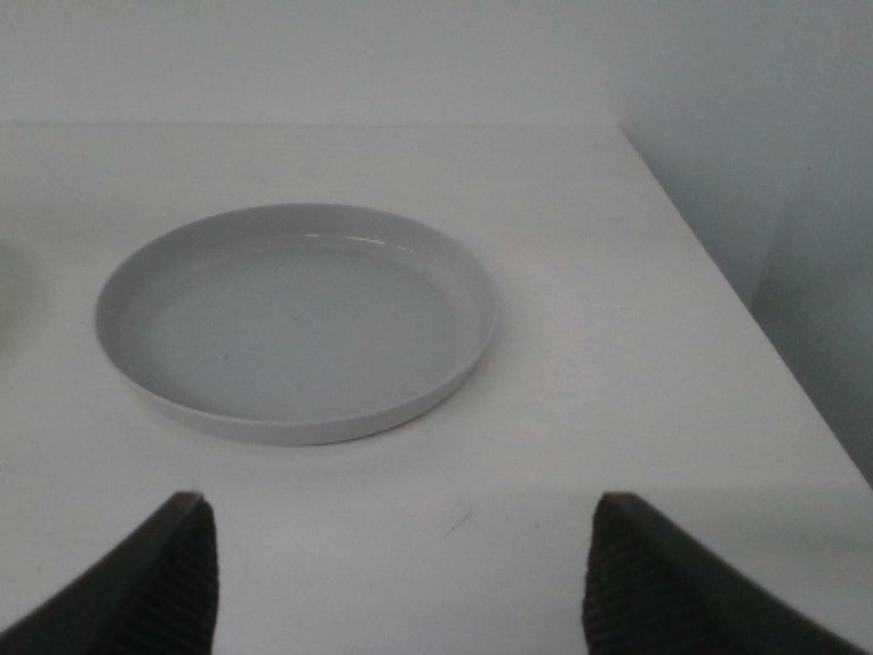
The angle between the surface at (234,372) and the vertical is 89 deg.
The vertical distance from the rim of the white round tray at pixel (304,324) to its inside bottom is 2 centimetres.
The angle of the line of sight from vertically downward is 55 deg.
